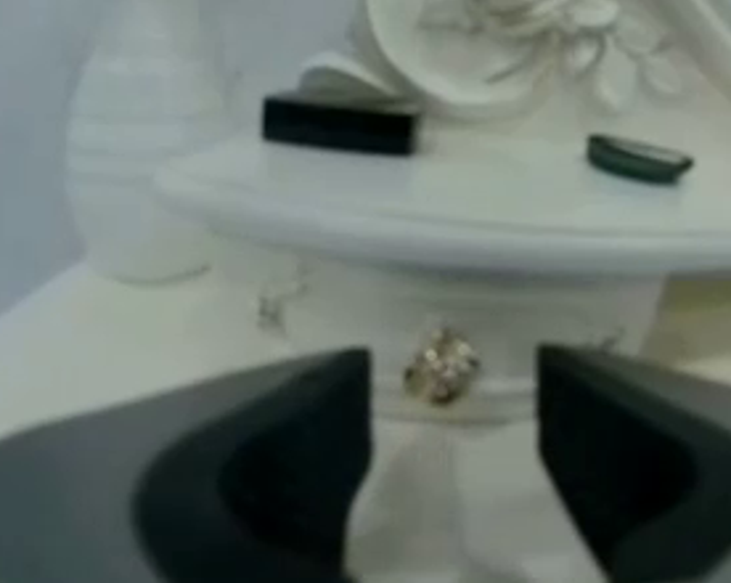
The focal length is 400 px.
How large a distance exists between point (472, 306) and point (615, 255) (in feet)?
0.150

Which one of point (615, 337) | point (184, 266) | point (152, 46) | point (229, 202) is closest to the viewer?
point (229, 202)

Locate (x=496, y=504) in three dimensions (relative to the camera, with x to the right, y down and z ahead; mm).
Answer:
(40, 73, 131)

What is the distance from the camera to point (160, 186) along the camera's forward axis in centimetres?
12.0

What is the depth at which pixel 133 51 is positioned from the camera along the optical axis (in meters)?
0.164

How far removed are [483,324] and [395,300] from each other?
1.14 inches

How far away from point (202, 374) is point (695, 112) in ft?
1.009

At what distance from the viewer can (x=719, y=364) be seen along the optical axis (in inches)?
6.71

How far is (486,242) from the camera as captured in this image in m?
0.102

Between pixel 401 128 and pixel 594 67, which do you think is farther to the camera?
pixel 594 67

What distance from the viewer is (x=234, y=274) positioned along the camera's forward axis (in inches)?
5.44

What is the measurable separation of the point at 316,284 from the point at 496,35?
158 millimetres

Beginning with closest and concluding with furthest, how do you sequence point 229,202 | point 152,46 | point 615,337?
point 229,202, point 615,337, point 152,46

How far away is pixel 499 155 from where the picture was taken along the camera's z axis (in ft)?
0.554

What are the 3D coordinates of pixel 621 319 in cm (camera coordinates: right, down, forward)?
(9.1, 1.5, 13.2)

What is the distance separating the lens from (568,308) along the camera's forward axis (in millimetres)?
123

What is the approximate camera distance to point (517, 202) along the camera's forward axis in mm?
123

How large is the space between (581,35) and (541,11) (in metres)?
0.034

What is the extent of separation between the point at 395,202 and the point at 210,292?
0.143 metres

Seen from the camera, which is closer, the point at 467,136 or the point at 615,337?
the point at 615,337

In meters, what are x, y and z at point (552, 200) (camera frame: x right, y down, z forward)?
(0.064, -0.029, 0.126)

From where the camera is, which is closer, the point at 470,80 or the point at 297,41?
the point at 470,80

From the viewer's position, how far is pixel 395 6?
0.563 ft
